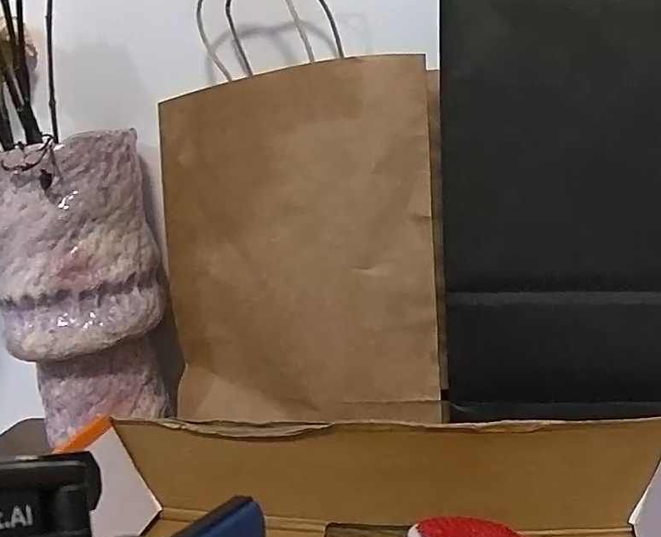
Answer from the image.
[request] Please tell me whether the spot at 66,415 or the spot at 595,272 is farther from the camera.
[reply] the spot at 66,415
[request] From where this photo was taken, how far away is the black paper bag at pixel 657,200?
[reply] about 11.5 inches
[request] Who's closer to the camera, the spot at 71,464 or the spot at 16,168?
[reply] the spot at 71,464
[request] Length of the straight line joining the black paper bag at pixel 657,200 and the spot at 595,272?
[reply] about 2.0 inches
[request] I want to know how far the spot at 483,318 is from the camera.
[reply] about 12.9 inches
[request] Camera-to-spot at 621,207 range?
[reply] about 11.7 inches
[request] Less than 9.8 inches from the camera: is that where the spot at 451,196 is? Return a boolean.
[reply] false
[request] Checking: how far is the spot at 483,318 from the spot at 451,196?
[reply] about 2.6 inches
